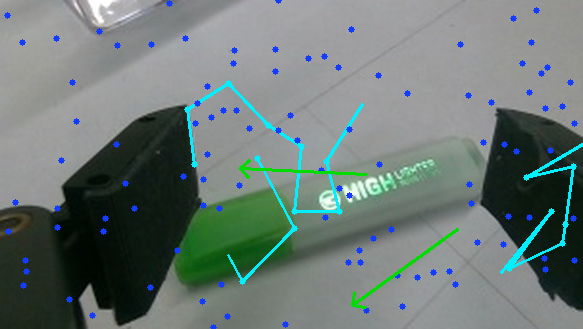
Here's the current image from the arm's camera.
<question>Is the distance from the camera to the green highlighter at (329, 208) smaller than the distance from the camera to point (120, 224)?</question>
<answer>Nope</answer>
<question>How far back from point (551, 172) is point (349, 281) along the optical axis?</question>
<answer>Around 63mm</answer>
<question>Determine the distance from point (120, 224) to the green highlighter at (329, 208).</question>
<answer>Around 83mm</answer>
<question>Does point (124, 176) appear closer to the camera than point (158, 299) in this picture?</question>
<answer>Yep</answer>
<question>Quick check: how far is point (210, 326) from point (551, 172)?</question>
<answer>Around 109mm</answer>
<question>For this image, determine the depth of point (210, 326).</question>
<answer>Around 137mm</answer>
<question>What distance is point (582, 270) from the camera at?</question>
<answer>Around 74mm</answer>
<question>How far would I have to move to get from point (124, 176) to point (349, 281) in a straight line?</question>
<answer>Around 93mm</answer>
